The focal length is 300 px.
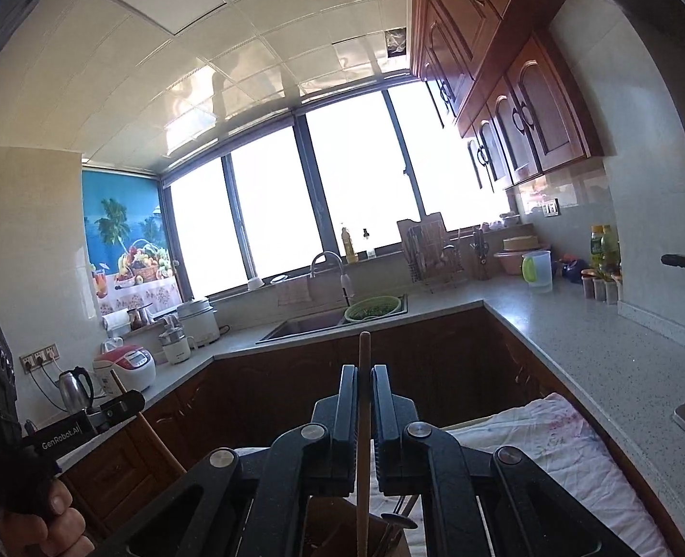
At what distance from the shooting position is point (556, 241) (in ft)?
4.232

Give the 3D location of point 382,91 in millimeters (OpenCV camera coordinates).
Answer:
(267, -1375, 1839)

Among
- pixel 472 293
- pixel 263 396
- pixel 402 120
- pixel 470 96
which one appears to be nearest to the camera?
pixel 470 96

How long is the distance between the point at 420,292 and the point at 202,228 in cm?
179.8

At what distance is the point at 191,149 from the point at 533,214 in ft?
8.562

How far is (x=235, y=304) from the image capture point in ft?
6.822

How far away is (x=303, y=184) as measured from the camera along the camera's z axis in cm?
206.4

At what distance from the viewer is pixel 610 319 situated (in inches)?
22.61

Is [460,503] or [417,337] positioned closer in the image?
[460,503]

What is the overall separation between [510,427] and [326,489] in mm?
549

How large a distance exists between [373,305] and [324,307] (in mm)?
412

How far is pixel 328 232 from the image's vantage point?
6.716 feet

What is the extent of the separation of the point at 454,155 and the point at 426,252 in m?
0.812

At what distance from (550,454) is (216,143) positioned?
264.4cm

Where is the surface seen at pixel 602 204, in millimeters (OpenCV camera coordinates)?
(1003, -315, 792)

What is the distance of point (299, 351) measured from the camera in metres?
1.393

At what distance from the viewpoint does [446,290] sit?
1.524 m

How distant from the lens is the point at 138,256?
1.856 metres

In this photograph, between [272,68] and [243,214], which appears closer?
[272,68]

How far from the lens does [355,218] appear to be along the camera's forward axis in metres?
2.006

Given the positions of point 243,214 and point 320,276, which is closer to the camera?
point 320,276

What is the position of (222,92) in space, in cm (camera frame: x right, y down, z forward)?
(-75.7, -116.2, 146.3)

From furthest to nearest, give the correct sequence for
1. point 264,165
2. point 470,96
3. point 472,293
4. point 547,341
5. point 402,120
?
1. point 264,165
2. point 402,120
3. point 472,293
4. point 470,96
5. point 547,341
